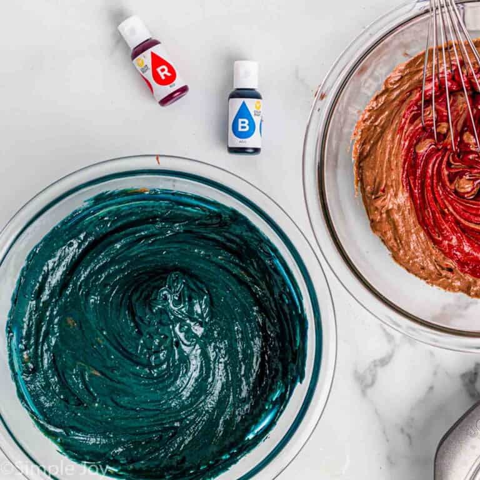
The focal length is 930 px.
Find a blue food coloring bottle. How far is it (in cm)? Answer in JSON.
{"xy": [245, 110], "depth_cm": 68.2}
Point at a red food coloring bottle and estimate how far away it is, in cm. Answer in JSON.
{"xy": [152, 62], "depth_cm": 68.8}
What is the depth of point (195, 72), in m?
0.706
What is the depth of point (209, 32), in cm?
70.6
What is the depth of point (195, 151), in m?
0.707
